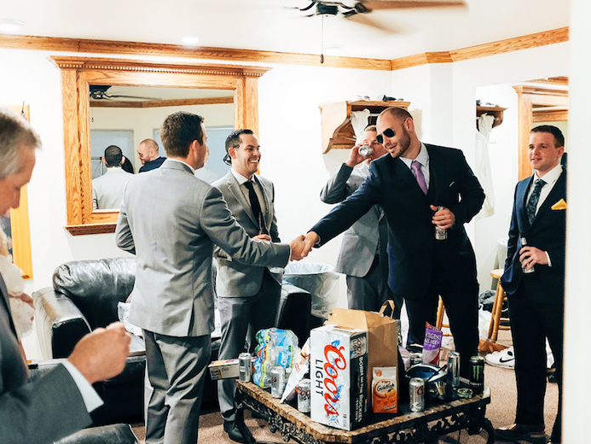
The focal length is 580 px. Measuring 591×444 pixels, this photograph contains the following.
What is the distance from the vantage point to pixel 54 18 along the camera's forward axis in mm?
3537

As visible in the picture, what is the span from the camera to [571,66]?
1.97ft

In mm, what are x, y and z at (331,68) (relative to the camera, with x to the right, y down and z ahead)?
(315, -1349, 5093)

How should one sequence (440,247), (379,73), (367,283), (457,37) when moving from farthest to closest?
(379,73) → (457,37) → (367,283) → (440,247)

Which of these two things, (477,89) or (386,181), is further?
(477,89)

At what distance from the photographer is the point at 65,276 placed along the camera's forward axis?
362cm

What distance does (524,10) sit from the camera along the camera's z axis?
364cm

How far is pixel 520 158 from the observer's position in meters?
4.69

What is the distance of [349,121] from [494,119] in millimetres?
1193

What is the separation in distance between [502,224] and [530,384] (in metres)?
2.28

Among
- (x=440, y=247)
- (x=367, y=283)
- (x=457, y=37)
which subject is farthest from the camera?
(x=457, y=37)

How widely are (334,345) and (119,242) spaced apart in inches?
47.3

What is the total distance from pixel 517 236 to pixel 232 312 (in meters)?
1.48

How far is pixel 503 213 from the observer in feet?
15.9

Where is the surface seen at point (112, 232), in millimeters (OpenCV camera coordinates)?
(-1372, 80, 4294)

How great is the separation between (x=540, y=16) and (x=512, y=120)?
1.05m

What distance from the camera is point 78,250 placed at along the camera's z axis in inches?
166

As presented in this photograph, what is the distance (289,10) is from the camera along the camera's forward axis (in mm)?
3533

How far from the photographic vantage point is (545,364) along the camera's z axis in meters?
2.83

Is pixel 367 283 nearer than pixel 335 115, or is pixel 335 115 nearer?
pixel 367 283

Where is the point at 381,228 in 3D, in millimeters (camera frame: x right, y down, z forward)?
(502, 37, 3380)

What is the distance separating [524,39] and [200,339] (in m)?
3.51

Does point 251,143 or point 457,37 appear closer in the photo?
point 251,143
